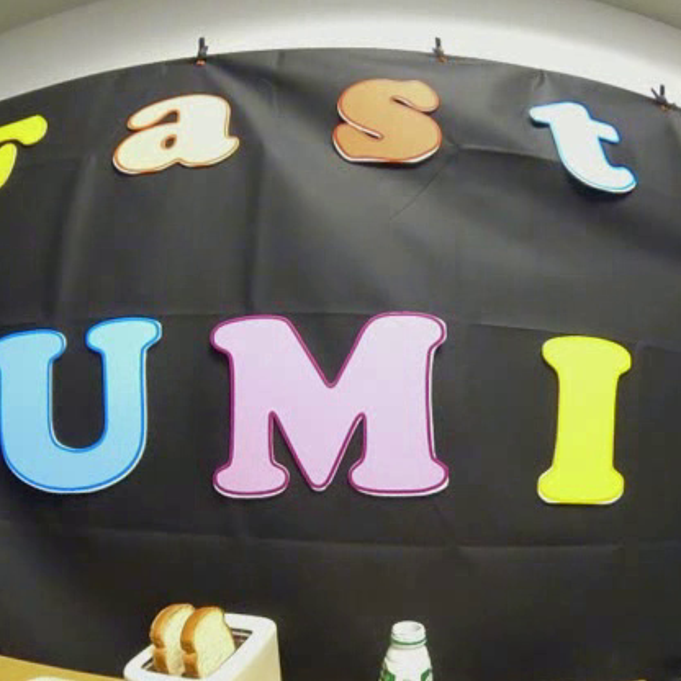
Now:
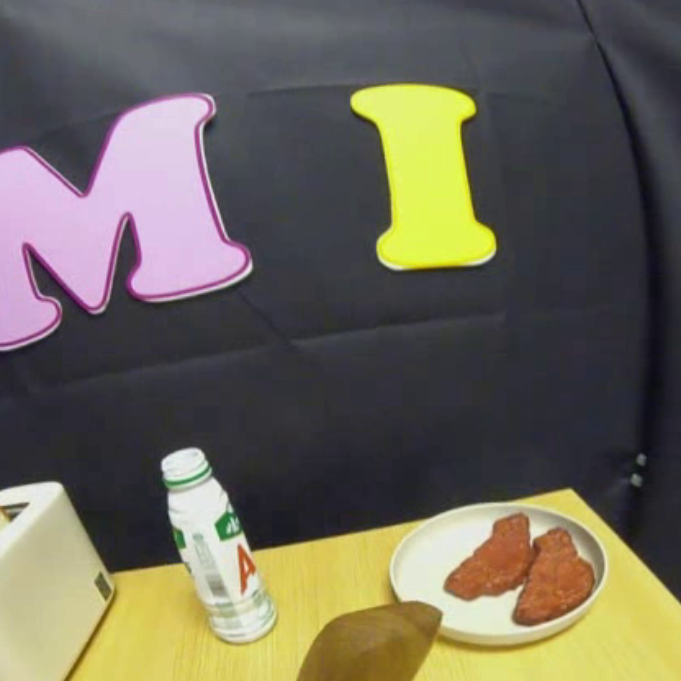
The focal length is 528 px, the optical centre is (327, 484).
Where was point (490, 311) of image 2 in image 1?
[608, 542]
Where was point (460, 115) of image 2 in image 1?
[619, 369]
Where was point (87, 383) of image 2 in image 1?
[291, 543]
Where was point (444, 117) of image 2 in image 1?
[607, 370]
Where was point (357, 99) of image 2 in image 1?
[548, 346]
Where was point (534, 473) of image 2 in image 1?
[616, 667]
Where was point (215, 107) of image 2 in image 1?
[445, 333]
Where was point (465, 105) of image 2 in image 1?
[624, 359]
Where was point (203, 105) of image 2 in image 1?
[437, 329]
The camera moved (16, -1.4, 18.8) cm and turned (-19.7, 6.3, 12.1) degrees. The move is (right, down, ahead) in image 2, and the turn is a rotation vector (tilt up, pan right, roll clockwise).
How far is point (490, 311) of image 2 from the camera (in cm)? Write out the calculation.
In image 1: (608, 542)
Lens distortion: too large to triangulate
Depth ~ 65.8 cm
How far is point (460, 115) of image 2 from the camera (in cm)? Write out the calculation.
In image 1: (619, 369)
Lens distortion: too large to triangulate
Depth ~ 53.0 cm
